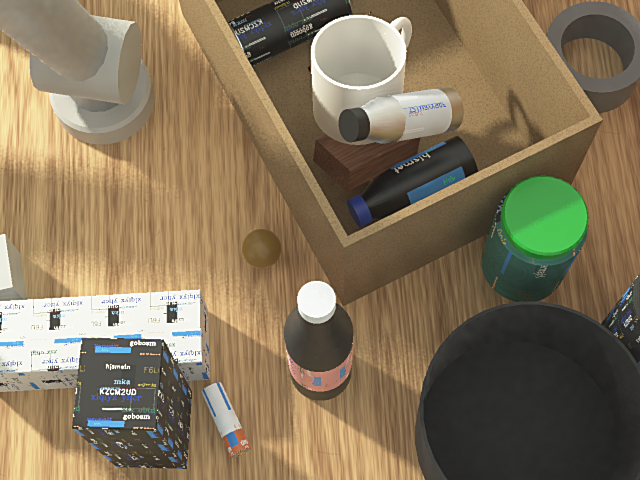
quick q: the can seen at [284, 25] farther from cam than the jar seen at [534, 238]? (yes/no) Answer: Yes
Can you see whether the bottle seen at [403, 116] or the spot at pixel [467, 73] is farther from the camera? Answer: The spot at pixel [467, 73]
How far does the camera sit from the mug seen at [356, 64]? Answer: 1.126 m
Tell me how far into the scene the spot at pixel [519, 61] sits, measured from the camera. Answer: 1.093 m
